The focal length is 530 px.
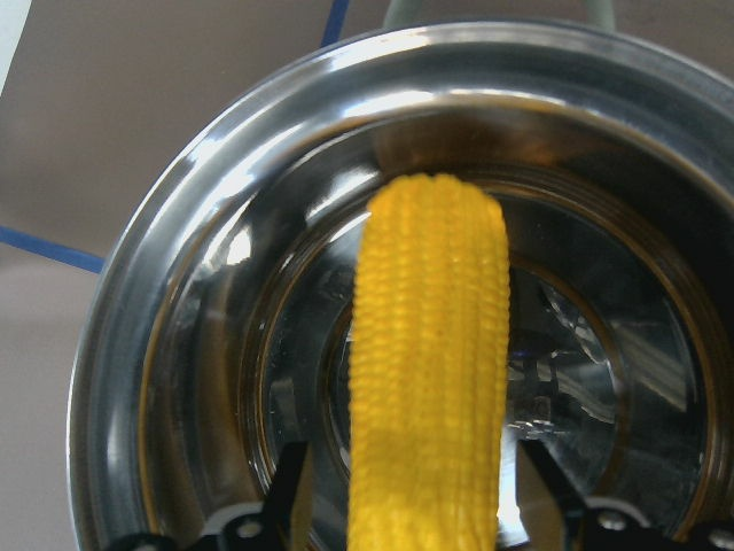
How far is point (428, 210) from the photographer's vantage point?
189mm

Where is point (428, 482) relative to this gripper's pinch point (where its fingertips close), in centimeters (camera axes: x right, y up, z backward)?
(0.7, -1.0, -1.4)

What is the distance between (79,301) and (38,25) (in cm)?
19.9

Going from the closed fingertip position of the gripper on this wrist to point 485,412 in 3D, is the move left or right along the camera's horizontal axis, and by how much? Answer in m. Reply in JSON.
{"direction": "right", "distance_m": 0.027}

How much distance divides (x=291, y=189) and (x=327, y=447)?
0.384ft

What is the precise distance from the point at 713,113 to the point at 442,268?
0.294 ft

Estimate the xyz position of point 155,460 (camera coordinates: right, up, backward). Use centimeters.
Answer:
(-7.7, -6.6, -18.7)

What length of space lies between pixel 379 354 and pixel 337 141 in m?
0.075

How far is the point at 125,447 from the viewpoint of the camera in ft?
0.590

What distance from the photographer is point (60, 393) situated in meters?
0.335

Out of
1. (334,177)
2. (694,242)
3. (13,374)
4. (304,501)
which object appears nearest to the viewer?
(304,501)

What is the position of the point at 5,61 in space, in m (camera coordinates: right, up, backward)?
(-0.259, 0.150, -0.371)

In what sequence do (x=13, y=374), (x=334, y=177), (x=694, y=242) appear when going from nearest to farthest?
(x=694, y=242) → (x=334, y=177) → (x=13, y=374)

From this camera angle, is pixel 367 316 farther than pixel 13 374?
No

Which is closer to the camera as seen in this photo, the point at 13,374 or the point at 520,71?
the point at 520,71

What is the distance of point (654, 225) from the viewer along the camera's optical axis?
18.5 cm

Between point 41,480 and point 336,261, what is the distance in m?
0.255

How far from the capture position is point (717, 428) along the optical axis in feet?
0.633

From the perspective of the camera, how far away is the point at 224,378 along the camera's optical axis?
22.0 centimetres

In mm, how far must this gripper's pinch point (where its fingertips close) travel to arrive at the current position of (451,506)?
27

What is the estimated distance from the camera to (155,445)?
0.618 ft

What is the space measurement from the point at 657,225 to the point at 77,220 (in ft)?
1.090

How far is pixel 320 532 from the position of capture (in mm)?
228

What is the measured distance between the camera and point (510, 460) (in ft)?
0.727

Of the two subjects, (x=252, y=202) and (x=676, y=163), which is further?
(x=252, y=202)

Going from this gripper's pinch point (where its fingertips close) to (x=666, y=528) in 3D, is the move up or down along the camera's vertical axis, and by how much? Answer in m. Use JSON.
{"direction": "down", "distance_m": 0.036}

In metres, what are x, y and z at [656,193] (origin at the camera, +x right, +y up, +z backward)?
(0.092, 0.026, -0.171)
